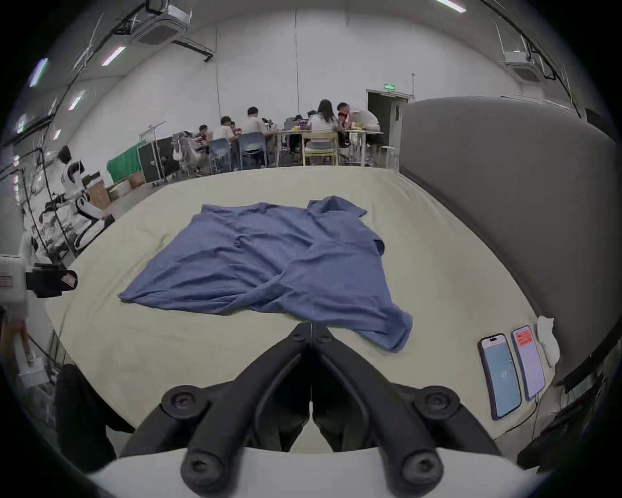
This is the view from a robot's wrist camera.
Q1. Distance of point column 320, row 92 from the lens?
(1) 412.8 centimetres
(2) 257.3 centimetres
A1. 1

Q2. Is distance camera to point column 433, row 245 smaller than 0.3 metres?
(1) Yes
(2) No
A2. 2

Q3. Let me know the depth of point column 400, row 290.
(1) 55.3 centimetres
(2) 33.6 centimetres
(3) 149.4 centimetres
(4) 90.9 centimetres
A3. 2

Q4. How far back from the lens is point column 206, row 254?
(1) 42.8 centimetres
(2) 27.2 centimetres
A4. 1

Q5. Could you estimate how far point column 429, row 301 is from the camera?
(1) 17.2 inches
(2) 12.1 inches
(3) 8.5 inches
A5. 2

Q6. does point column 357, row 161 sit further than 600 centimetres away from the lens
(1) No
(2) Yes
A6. 1

